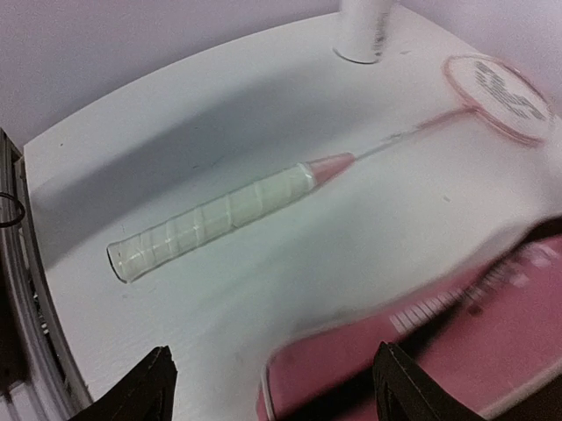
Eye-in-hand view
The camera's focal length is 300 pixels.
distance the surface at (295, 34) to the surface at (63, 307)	17.2 in
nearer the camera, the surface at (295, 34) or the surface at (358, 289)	The surface at (358, 289)
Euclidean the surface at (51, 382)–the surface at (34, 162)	9.5 in
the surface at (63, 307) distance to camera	7.6 in
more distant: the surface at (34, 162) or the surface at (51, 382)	The surface at (34, 162)
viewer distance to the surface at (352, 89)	12.7 in
